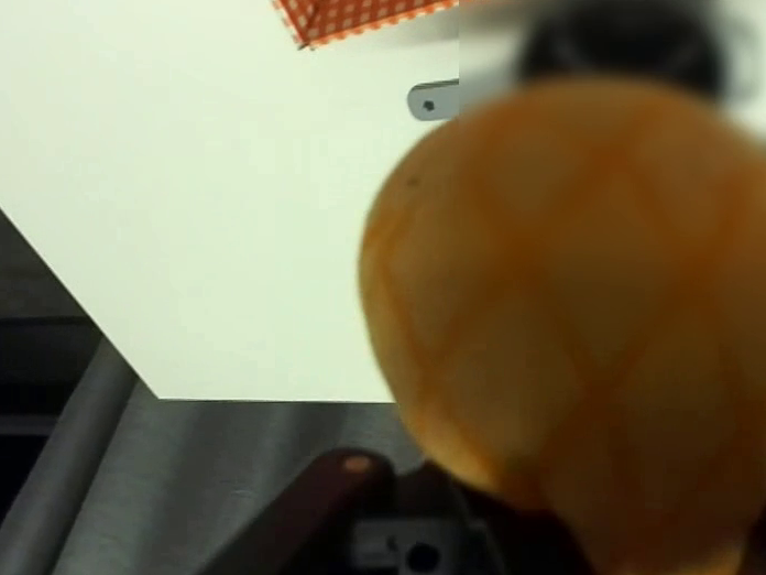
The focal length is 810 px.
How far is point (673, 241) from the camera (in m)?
0.10
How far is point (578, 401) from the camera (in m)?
0.10
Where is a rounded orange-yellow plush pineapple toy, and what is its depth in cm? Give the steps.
Position in the image: (599, 278)
Opposite edges: (479, 488), (748, 137)
Apparent span = √((748 - 479)² + (488 - 137)²) = 442 px
Real span ≈ 5.9 cm
Depth = focal length · real span / apparent span = 810 · 5.9 / 442 = 10.8 cm
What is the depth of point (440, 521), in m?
0.11
